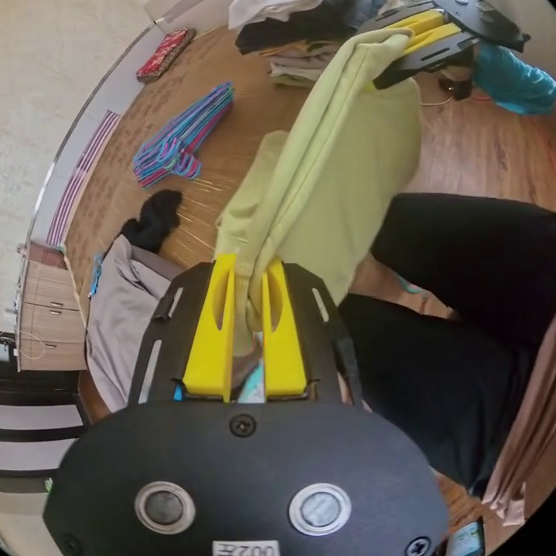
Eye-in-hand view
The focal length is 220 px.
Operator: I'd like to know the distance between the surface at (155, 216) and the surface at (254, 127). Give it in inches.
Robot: The distance is about 15.9 inches.
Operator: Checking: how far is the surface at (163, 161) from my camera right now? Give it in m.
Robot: 0.483 meters, roughly.
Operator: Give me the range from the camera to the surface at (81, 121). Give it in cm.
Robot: I'd say 101.1 centimeters.
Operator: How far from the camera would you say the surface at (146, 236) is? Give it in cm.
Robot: Depth: 58.3 centimeters.
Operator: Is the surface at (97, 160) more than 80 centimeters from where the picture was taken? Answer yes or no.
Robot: yes
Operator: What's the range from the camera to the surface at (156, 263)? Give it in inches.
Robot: I'd say 22.0 inches.
